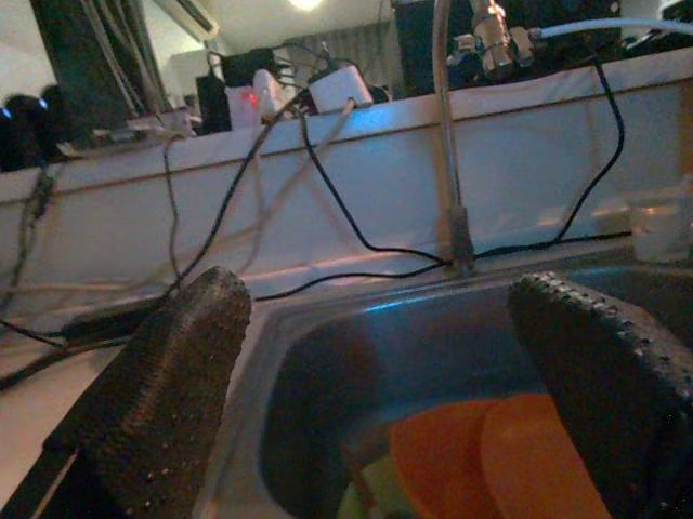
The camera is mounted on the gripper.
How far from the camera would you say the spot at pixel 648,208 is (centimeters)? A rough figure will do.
50 centimeters
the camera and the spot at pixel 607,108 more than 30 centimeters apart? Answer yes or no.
yes
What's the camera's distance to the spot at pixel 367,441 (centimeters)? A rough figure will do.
52 centimeters
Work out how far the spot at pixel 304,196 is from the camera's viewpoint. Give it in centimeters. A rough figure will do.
59 centimeters
